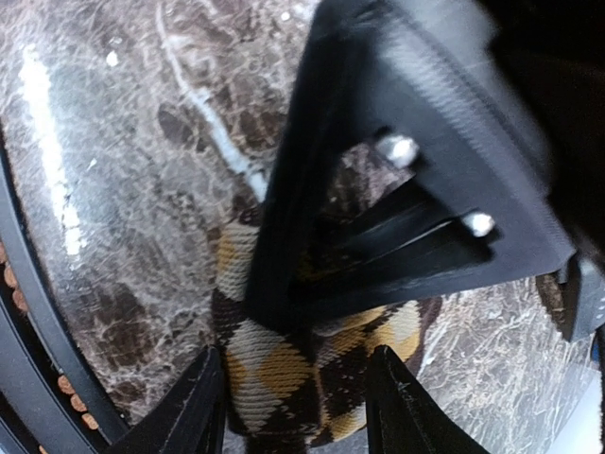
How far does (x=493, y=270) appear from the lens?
0.057m

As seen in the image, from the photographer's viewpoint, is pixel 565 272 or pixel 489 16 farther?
pixel 565 272

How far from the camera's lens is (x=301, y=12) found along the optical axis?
0.108m

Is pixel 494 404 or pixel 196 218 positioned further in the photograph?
pixel 494 404

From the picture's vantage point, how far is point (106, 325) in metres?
0.089

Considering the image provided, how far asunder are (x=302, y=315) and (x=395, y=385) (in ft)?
0.100

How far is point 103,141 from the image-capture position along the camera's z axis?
85 millimetres

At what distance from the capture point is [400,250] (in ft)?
0.246

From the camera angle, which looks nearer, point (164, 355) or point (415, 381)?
point (415, 381)

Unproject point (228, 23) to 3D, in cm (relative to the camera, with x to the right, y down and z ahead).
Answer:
(-2.3, -7.1, 9.8)

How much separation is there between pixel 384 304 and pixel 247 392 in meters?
0.045

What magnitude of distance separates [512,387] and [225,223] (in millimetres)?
265

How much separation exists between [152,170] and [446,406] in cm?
20.0

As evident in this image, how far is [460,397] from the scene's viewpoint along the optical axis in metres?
0.168

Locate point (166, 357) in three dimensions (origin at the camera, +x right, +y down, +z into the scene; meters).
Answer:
(-0.043, 0.045, 0.097)

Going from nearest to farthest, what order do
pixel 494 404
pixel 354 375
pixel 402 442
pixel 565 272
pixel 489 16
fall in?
pixel 489 16 → pixel 402 442 → pixel 565 272 → pixel 354 375 → pixel 494 404

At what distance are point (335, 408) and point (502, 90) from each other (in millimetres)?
120

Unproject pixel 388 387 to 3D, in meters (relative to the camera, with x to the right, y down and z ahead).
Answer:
(0.024, 0.041, 0.072)

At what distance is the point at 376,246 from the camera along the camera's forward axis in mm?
89

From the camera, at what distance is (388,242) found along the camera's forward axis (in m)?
0.087

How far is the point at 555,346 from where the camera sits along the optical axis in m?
0.242

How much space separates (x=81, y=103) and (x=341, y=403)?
0.141m

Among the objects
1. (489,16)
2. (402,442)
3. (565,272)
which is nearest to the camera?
(489,16)
